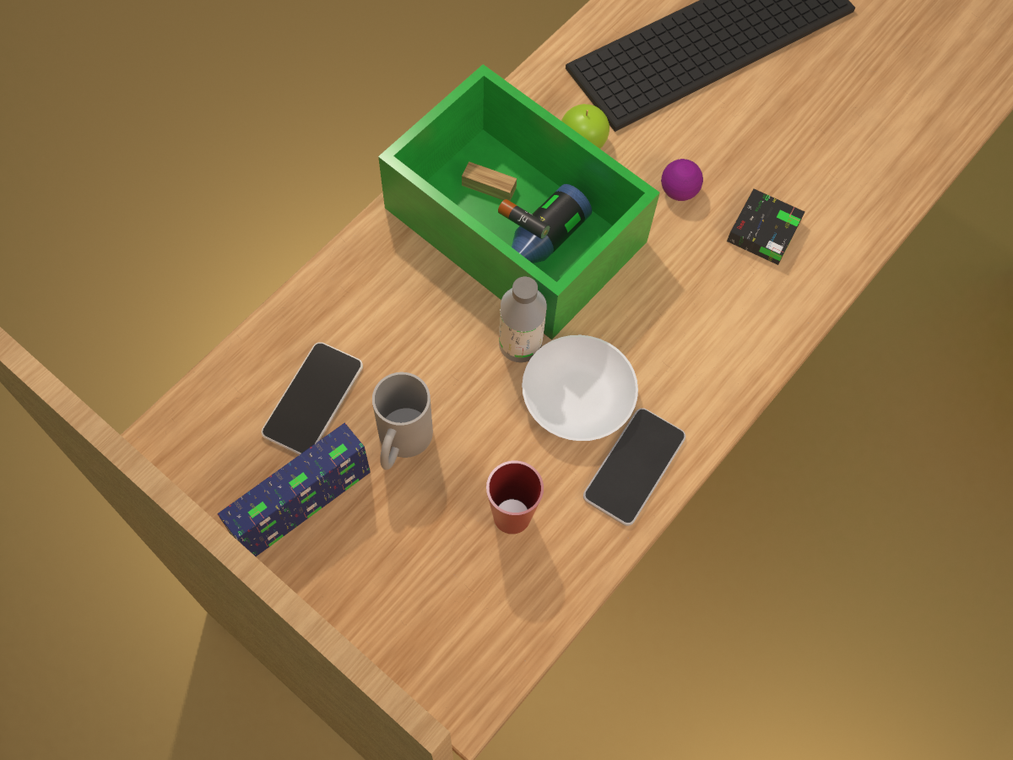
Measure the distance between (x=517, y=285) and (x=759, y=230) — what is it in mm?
384

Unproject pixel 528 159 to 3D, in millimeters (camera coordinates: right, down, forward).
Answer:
(31, -306, 1612)

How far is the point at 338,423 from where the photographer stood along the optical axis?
145.6 centimetres

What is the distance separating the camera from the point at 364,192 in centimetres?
252.0

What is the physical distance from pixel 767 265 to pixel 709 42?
14.53 inches

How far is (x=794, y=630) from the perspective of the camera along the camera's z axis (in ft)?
7.06

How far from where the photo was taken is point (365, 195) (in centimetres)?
251.7

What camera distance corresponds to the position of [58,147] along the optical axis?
2547 mm

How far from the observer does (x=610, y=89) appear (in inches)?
65.40

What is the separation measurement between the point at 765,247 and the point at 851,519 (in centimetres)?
88.5

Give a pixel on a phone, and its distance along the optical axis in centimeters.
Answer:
(634, 467), 143.3 centimeters

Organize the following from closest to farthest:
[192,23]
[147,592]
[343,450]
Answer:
[343,450]
[147,592]
[192,23]

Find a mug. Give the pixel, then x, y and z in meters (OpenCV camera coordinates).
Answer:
(402, 407), at (-0.131, 0.034, 1.459)

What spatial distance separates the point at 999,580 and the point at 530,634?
48.93 inches

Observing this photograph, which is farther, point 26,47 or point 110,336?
point 26,47

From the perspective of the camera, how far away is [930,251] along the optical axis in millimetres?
2498

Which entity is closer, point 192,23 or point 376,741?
point 376,741

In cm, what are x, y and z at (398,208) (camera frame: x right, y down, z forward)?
(-14.5, -23.0, 155.6)

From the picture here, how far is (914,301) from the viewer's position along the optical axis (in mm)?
2445
